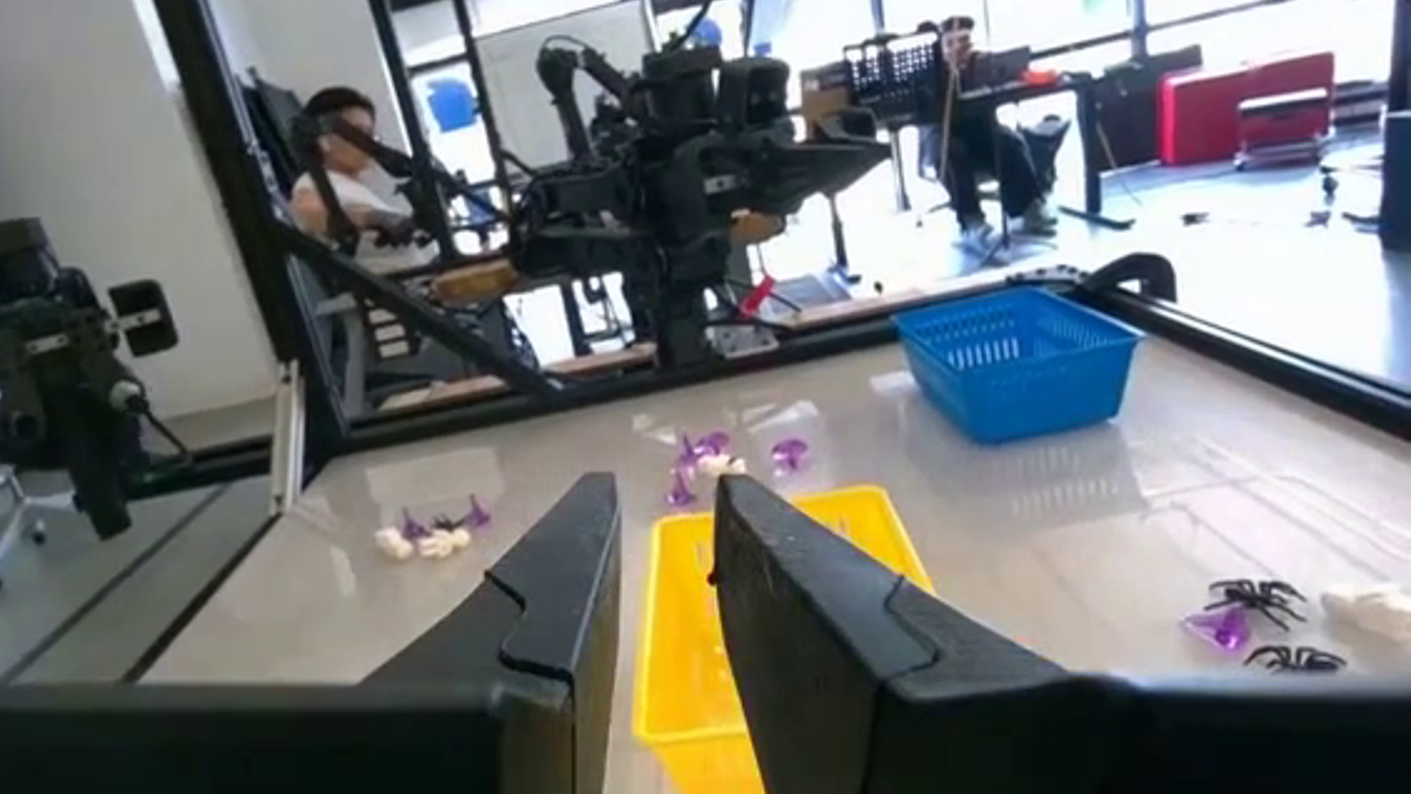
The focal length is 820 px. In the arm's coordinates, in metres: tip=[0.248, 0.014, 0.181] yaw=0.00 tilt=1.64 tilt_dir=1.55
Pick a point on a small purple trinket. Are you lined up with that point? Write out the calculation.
Small purple trinket: at (1219, 625)
Going straight down, the gripper lands: below the picture
Gap right in the picture ~ 0.195 m
Gap up in the picture ~ 0.174 m
Picture right, in the arm's axes = (cos(yaw), sin(yaw)) = (cos(0.00), sin(0.00)) = (1.000, 0.000)
Picture up, in the arm's axes = (-sin(yaw), cos(yaw)) = (0.000, 1.000)
Move = gap right * picture right + gap up * picture up = 0.195 * (1.000, 0.000) + 0.174 * (0.000, 1.000) = (0.195, 0.174) m
Target = tip + move = (0.248, 0.014) + (0.195, 0.174) = (0.443, 0.188) m
Length of the move = sqrt(0.195**2 + 0.174**2) = 0.261 m
Lined up (within 0.02 m)? 0.261 >= 0.02, so no
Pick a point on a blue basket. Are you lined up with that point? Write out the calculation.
Blue basket: at (1020, 360)
Going straight down, the gripper lands: below the picture
Gap right in the picture ~ 0.215 m
Gap up in the picture ~ 0.367 m
Picture right, in the arm's axes = (cos(yaw), sin(yaw)) = (cos(0.00), sin(0.00)) = (1.000, 0.000)
Picture up, in the arm's axes = (-sin(yaw), cos(yaw)) = (0.000, 1.000)
Move = gap right * picture right + gap up * picture up = 0.215 * (1.000, 0.000) + 0.367 * (0.000, 1.000) = (0.215, 0.367) m
Target = tip + move = (0.248, 0.014) + (0.215, 0.367) = (0.463, 0.381) m
Length of the move = sqrt(0.215**2 + 0.367**2) = 0.425 m
Lined up (within 0.02 m)? 0.425 >= 0.02, so no
